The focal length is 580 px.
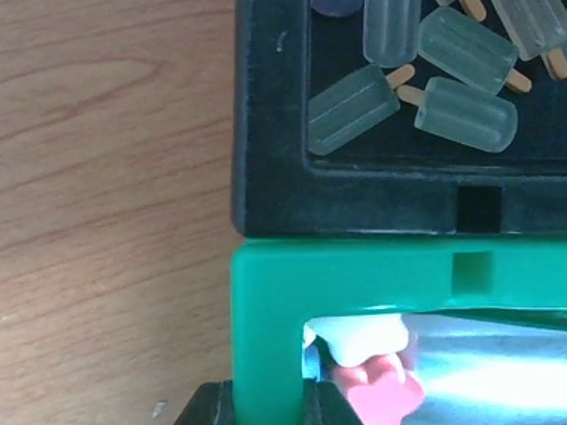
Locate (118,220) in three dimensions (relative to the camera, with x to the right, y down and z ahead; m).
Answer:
(-0.043, 0.002, 0.152)

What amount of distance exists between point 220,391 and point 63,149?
0.293 feet

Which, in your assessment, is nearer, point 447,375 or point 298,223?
point 298,223

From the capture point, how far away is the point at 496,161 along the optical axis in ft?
0.532

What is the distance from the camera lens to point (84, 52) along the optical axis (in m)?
0.146

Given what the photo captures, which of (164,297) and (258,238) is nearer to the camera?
(258,238)

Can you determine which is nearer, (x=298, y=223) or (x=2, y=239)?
(x=298, y=223)

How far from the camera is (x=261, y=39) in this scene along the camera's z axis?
77 millimetres

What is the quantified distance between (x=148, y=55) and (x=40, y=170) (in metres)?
0.040

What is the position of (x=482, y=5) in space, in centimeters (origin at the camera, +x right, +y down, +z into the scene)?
(5.4, -5.6, 15.7)

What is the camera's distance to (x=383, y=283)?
3.29 inches

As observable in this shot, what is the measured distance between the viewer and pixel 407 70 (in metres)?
0.156

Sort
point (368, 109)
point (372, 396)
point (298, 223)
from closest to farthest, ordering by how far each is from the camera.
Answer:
point (298, 223) < point (372, 396) < point (368, 109)

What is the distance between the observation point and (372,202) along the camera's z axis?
8.2 centimetres

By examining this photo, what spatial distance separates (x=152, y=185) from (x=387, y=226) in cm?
8.6

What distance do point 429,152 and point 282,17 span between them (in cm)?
9.1

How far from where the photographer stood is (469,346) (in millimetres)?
136

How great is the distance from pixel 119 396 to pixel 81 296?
0.097ft

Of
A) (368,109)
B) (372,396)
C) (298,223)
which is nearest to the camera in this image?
(298,223)

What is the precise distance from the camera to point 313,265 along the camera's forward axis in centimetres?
8.1

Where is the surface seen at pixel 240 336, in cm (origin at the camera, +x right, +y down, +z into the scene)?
(-0.6, 1.7, 8.0)

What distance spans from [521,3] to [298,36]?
10.7 centimetres

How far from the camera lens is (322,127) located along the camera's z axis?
154mm
